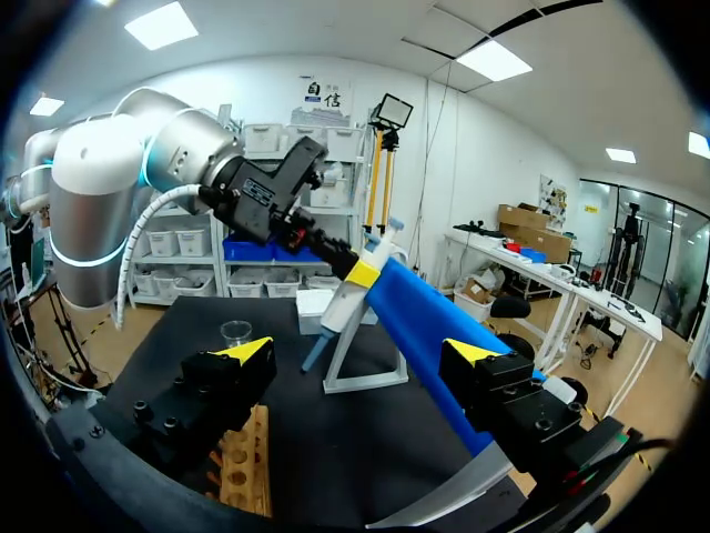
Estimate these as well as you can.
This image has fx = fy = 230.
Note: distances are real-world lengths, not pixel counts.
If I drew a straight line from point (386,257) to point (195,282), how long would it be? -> 215.6 centimeters
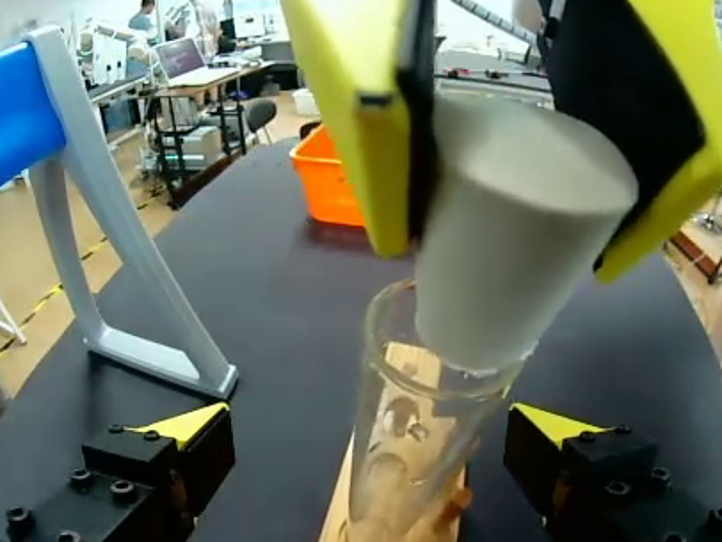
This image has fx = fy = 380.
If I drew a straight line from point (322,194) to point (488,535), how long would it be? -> 37.2 centimeters
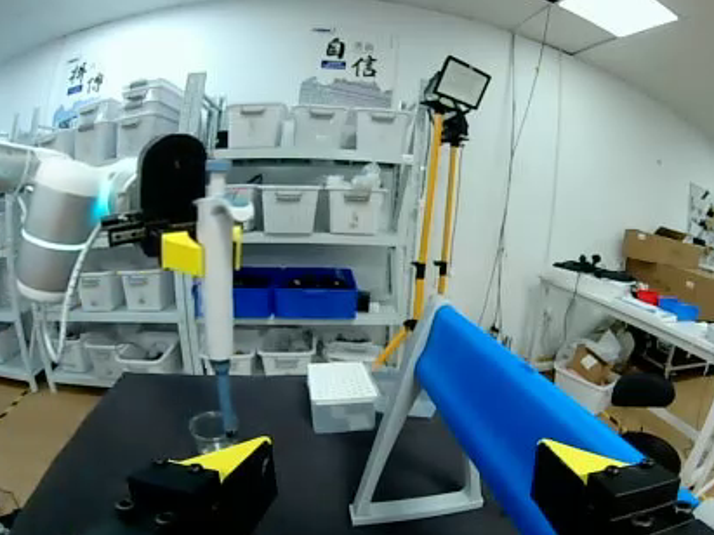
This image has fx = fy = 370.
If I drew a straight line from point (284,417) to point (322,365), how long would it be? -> 11.9 centimeters
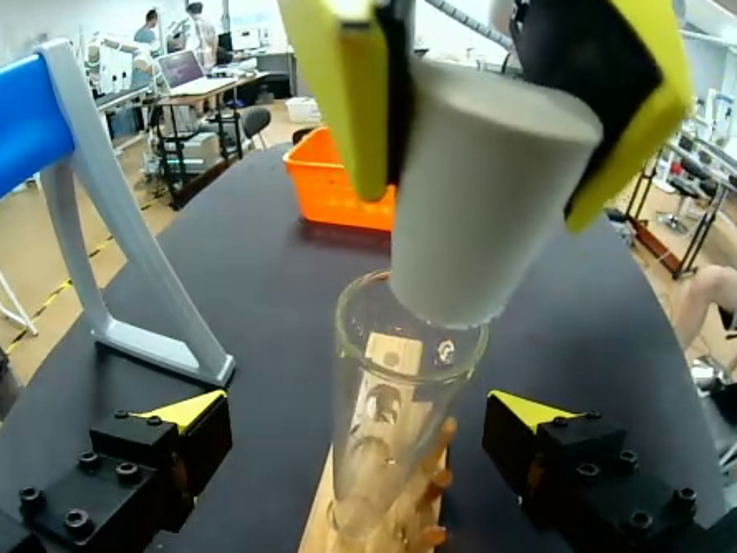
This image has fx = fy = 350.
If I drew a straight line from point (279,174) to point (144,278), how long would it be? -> 41.2 centimeters
